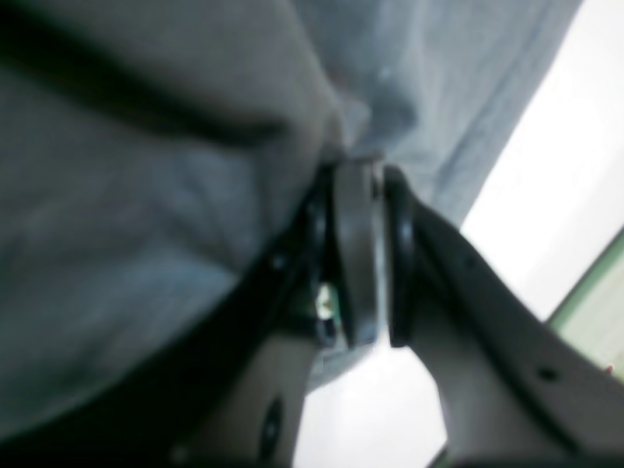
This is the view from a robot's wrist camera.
Q1. What's the depth to point (531, 347), in cm? Number only.
A1. 5.9

Q2. What's the depth to point (273, 285), in cm? Number only.
A2. 8.1

Q3. What's the depth to point (242, 134), in cm? Number only.
A3. 10.4

Q4. What's the depth to point (343, 241), in cm? Number only.
A4. 9.4

Q5. What's the depth to point (242, 170), in cm? Number only.
A5. 10.7

